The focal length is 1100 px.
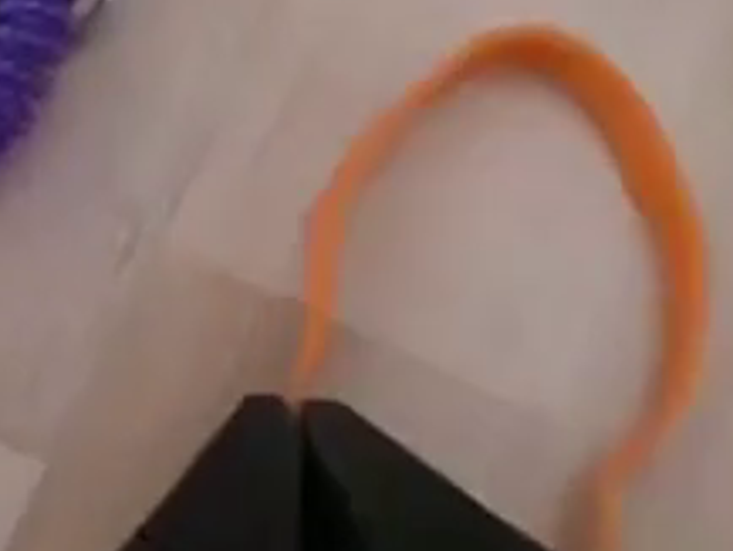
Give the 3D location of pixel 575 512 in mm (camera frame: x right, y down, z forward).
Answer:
(20, 23, 111)

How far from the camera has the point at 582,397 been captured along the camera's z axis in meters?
0.11

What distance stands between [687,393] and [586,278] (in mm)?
15

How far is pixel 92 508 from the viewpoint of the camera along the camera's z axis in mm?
104

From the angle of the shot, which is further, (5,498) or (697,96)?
(697,96)

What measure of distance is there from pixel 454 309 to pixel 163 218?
0.03 meters

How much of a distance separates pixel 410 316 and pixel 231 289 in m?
0.02

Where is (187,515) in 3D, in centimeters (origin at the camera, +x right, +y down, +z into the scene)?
(-1.3, 1.7, 7.8)

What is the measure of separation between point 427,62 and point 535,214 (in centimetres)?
2.0

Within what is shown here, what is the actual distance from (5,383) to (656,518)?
65 mm

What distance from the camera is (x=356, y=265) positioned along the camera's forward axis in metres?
0.11

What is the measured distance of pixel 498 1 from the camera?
0.12 meters

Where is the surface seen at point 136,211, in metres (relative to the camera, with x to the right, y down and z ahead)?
(-0.024, -0.007, 0.113)

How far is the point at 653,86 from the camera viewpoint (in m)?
0.12

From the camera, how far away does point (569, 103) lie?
12.2 cm

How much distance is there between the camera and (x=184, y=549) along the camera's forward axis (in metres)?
0.07

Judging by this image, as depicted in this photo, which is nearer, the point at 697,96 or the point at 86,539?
the point at 86,539

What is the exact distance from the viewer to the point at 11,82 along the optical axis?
109 mm

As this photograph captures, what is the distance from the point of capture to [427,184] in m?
0.12

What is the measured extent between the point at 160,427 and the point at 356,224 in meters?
0.03
